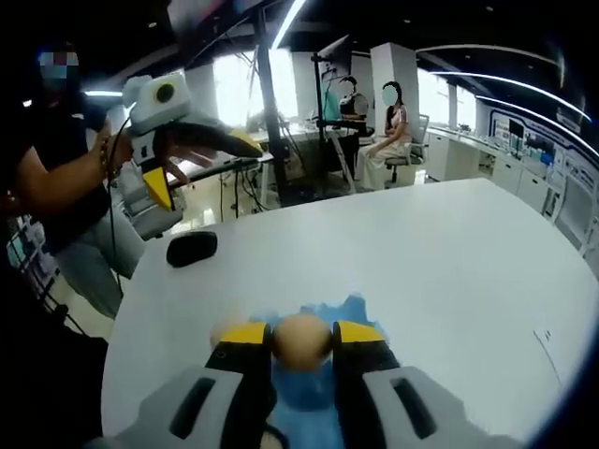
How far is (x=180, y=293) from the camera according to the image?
0.231m

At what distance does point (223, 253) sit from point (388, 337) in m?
0.263

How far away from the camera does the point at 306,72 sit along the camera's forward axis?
3153 mm

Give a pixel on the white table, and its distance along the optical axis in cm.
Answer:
[449,253], 24.8 cm

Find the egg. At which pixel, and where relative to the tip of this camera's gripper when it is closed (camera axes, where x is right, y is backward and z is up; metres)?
(301,340), offset (-0.011, 0.033, -0.004)

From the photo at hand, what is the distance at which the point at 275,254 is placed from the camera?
0.289 m

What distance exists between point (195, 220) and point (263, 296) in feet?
6.813

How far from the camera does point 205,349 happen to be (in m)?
0.164

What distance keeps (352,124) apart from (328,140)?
12.67 inches

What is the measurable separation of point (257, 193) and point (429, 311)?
200.2 cm

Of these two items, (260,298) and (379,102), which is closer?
(260,298)

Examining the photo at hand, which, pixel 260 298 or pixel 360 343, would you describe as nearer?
pixel 360 343

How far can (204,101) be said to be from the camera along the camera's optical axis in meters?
2.984

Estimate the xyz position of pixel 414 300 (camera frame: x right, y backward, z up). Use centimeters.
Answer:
(13.2, -19.4, -8.2)

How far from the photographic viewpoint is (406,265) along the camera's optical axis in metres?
0.244

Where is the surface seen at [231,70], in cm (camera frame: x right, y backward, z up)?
(-141.8, -279.6, 323.5)

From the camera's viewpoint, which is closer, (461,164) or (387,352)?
(387,352)

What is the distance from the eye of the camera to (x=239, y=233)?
345 mm

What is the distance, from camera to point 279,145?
1.707 feet
